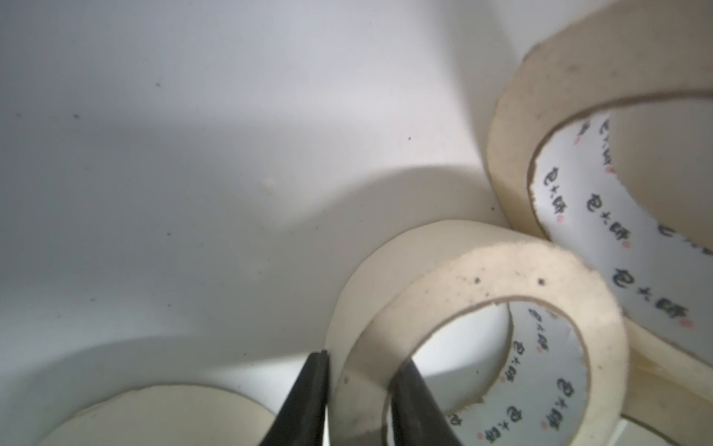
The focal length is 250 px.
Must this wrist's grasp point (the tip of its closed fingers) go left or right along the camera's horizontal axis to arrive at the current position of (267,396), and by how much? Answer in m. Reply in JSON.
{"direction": "left", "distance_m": 0.039}

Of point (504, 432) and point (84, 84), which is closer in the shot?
point (84, 84)

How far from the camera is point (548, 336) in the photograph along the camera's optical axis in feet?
0.329

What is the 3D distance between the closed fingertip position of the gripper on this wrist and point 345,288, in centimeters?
2.6

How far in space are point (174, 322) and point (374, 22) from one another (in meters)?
0.127

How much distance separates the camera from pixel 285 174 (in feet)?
0.302

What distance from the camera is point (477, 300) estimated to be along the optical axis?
0.072 m

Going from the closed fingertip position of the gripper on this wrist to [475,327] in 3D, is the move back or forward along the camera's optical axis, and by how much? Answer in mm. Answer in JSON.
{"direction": "forward", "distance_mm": 27}

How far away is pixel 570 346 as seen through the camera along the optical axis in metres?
0.090

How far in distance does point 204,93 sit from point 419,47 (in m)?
0.076

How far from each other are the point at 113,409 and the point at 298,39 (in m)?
0.139

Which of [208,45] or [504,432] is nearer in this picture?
[208,45]

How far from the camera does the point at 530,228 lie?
0.336 feet

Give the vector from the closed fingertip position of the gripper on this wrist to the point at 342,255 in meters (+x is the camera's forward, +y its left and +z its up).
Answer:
(0.008, 0.006, 0.038)

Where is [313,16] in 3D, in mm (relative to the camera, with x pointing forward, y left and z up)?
(83, 14, 64)

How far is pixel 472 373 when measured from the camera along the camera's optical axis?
0.417 feet

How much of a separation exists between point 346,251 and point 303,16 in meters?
0.079

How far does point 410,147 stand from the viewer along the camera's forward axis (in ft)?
0.321

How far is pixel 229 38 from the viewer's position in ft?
0.264

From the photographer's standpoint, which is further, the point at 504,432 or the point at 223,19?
the point at 504,432

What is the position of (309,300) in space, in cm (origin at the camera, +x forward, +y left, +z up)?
(10.5, 2.0, -3.1)

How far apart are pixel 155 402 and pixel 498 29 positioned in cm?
18.3

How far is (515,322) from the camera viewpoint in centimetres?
12.1

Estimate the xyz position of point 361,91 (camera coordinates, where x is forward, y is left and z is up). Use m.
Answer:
(0.090, -0.002, 0.044)

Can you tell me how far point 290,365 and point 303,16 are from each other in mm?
126
